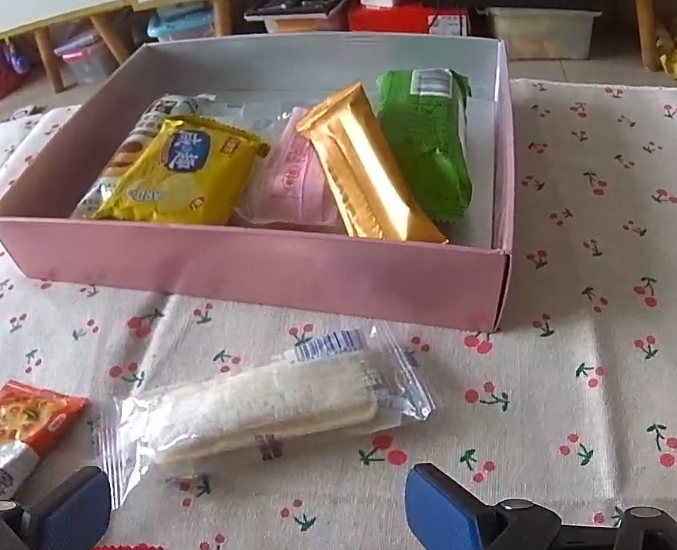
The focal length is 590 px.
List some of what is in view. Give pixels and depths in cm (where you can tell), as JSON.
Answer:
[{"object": "orange cracker packet", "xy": [13, 433], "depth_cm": 20.5}, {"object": "green pack", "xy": [424, 144], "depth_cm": 26.1}, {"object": "yellow chip bag", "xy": [183, 176], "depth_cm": 26.5}, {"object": "pink box", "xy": [250, 267], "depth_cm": 24.2}, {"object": "gold bar", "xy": [364, 176], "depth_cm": 25.3}, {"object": "clear rice-cake pack", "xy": [266, 409]}]

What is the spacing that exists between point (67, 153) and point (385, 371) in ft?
0.74

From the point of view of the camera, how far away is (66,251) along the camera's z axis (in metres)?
0.26

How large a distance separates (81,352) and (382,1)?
952 mm

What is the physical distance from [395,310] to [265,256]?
57 mm

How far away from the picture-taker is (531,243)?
0.27 metres

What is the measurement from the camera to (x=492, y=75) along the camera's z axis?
34.8cm

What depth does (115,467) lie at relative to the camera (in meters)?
0.20

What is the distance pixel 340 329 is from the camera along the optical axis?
0.25m

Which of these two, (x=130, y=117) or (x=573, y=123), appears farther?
(x=130, y=117)

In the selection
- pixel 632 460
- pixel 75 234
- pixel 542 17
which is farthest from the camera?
pixel 542 17

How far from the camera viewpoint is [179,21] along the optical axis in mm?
1111

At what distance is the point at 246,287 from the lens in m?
0.25

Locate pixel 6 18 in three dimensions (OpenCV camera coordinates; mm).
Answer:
(-709, -595, 1077)

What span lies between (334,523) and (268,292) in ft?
0.34

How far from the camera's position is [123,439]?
0.696 feet

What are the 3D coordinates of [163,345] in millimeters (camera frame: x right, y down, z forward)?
(-76, 30, 248)

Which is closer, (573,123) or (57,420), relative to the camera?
(57,420)
